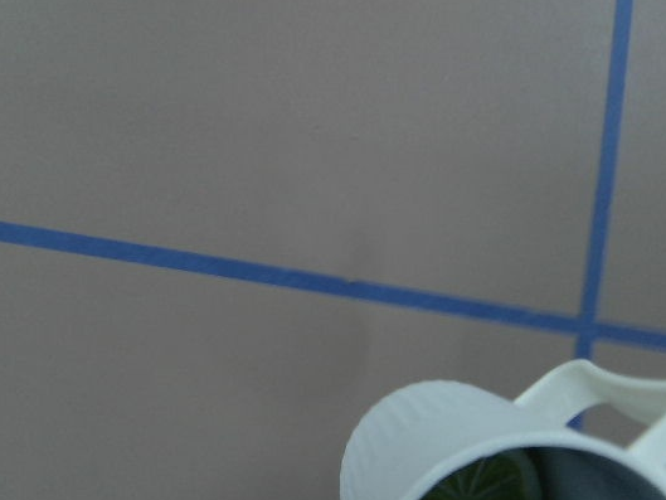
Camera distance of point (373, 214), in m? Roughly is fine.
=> 0.31
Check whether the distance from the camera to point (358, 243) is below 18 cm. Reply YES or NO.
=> NO.
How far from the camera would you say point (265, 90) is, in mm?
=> 315
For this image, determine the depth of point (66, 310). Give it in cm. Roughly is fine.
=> 29
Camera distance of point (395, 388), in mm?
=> 307
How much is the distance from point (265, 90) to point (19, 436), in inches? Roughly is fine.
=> 8
